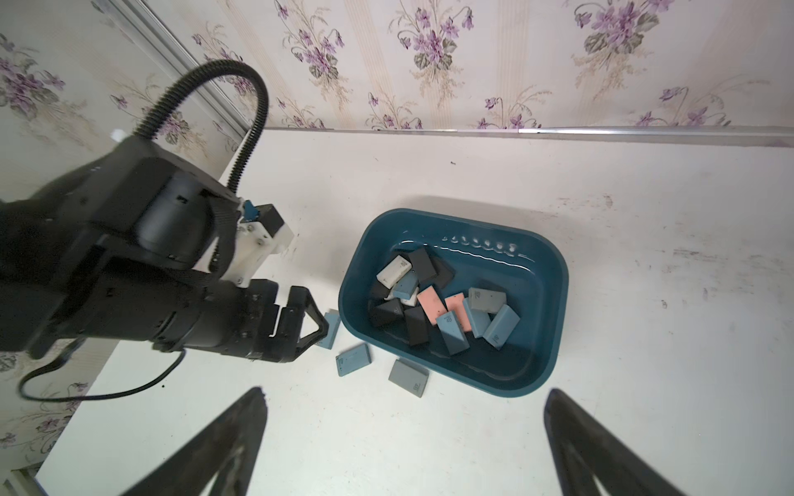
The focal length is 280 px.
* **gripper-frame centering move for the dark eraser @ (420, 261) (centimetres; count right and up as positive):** +2.6, -9.8
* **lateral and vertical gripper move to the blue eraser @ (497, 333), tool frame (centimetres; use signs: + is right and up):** +11.0, -13.7
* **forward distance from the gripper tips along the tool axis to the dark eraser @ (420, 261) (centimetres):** 26.9
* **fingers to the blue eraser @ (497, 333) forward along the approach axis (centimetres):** 18.2
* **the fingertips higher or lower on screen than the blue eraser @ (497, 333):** lower
